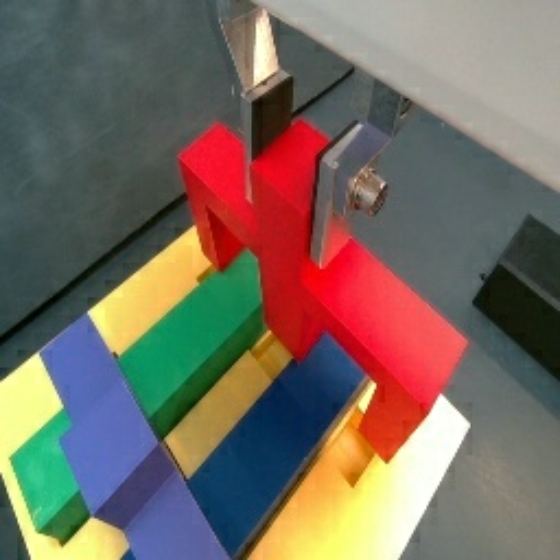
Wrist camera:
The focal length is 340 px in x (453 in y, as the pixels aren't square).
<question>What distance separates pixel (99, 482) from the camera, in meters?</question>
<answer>0.133 meters</answer>
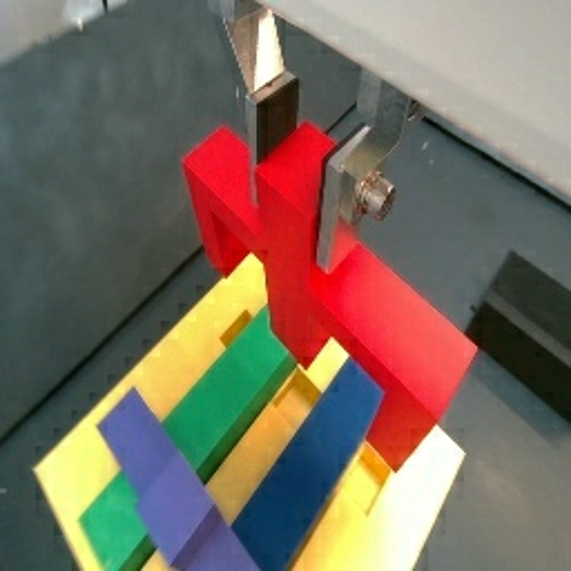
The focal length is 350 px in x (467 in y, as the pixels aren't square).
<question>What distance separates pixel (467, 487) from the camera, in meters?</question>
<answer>0.304 meters</answer>
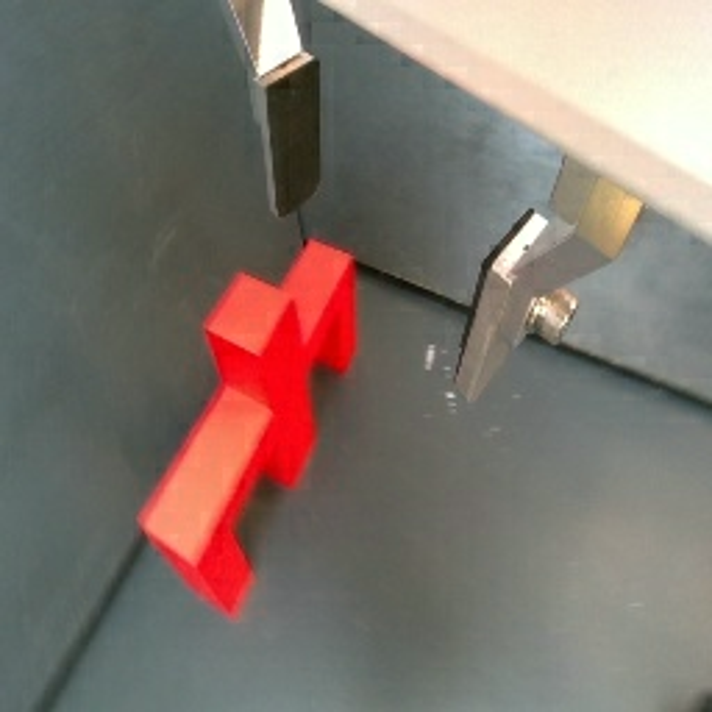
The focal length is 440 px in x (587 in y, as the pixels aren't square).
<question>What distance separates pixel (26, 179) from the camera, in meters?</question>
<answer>0.235 meters</answer>
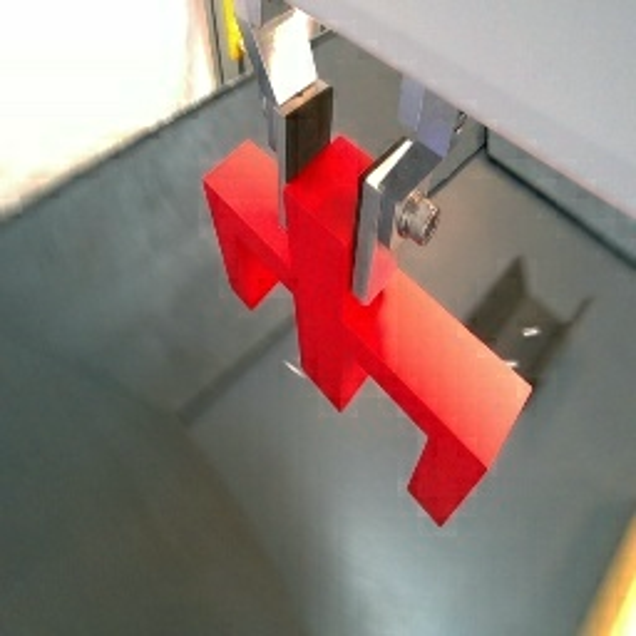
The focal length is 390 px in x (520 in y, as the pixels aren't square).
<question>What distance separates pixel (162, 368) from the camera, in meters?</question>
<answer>0.399 meters</answer>
